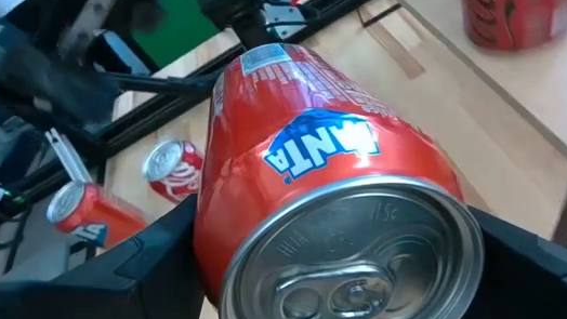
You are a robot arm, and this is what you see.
Is the distance from the camera to the spot at pixel (x=273, y=8) smaller than the distance from the camera to the spot at pixel (x=421, y=316)? Write 1 for yes and 0 for no. 0
Work out how far the spot at pixel (x=253, y=69) is from the camera's viewpoint. About 4.4 in
How far does the spot at pixel (x=421, y=316) sit from the spot at pixel (x=253, y=69)? About 3.3 in
Quick one: depth of the spot at pixel (x=149, y=162)? About 15.2 in
